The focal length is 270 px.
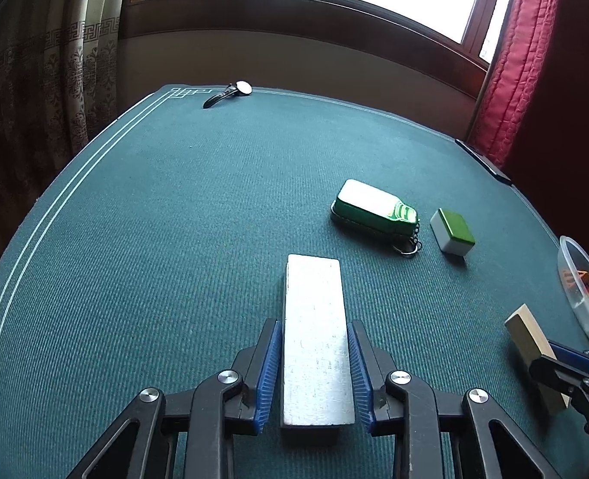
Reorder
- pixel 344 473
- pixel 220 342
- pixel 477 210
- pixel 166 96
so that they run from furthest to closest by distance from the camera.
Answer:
1. pixel 166 96
2. pixel 477 210
3. pixel 220 342
4. pixel 344 473

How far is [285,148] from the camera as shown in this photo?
0.908 ft

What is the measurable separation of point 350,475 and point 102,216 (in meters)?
0.227

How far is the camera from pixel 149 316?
12.3 cm

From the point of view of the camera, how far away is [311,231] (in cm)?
18.9

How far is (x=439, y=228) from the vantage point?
21.0cm

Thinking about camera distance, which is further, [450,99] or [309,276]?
[450,99]

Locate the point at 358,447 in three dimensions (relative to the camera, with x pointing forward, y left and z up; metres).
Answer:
(0.093, -0.028, -0.096)

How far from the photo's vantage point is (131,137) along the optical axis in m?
0.258

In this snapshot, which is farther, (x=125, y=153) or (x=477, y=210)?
(x=477, y=210)

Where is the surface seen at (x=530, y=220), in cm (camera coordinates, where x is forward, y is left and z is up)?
(33.8, -42.2, 4.4)

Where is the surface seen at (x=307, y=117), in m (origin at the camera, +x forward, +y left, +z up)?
(0.366, -0.016, 0.181)

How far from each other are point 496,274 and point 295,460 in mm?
234

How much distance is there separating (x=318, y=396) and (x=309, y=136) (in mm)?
290

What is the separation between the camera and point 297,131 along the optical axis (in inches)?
12.52

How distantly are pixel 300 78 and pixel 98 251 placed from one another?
0.633 meters

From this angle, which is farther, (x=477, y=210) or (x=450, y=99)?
(x=450, y=99)

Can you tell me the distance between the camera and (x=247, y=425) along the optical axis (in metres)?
0.064

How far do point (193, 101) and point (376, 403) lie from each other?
449 mm

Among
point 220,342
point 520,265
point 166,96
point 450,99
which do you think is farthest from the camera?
point 450,99

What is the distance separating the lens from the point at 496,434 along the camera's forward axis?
0.044m

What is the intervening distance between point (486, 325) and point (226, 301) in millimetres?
184

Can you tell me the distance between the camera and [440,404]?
0.063 metres
